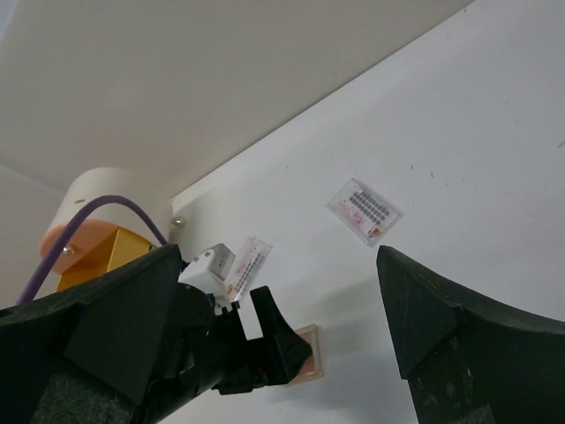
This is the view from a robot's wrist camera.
Depth-wise, how much farther is the surface at <259, 244> than the surface at <372, 315>? Give it in m. Number only. 0.21
Tell me if the surface at <320, 345> is farther away than the surface at <52, 202>. (yes/no) no
Which is closest to the camera between the surface at <101, 329> and the surface at <280, 238>? surface at <101, 329>
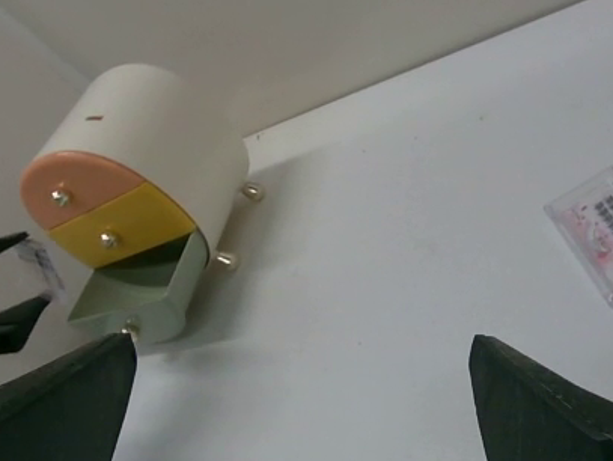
Depth-wise, how much farther is the surface at <154, 130> than the surface at <393, 347>? Give it in m. Number only. 0.17
Tell me if the surface at <261, 276> is farther away than the surface at <326, 303>. (yes/no) yes
Which is closest to the camera between the surface at <431, 47> and the surface at <607, 41>? surface at <607, 41>
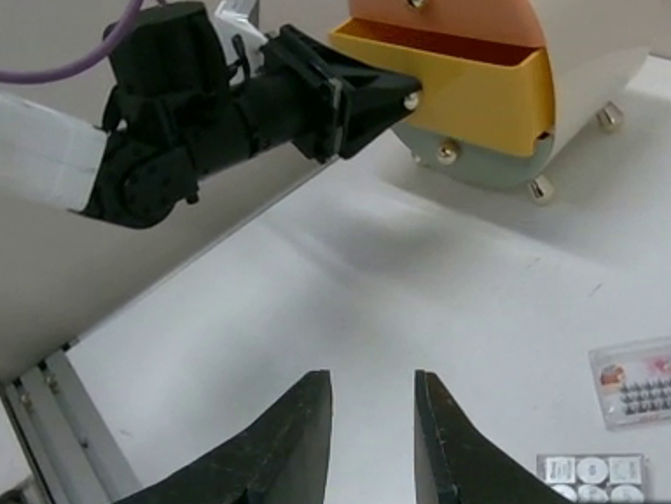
Depth-wise, how much farther is the surface at <537, 203> than the surface at <98, 184>? Give it in m. Number only. 0.20
Tell me if the surface at <83, 373> is farther away than the surface at <462, 471>. (yes/no) yes
Which is closest to the camera between the surface at <544, 431> and the surface at <219, 412>? surface at <544, 431>
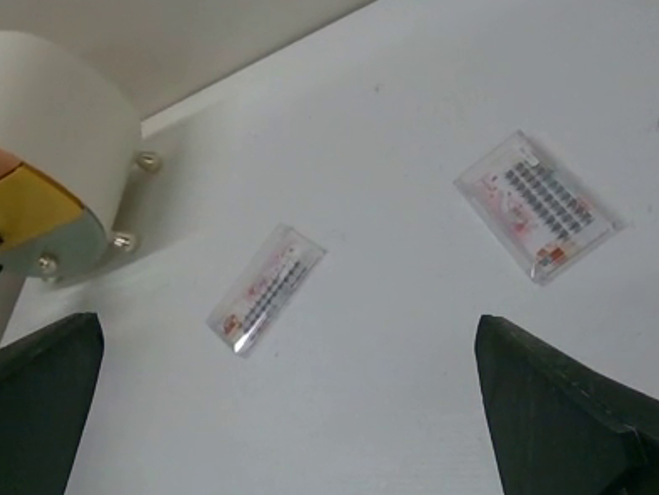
Tell me if the surface at <21, 345> is farther away than the surface at <259, 465>. (yes/no) no
Which is closest to the camera between the surface at <372, 441> and the surface at <231, 288>? surface at <372, 441>
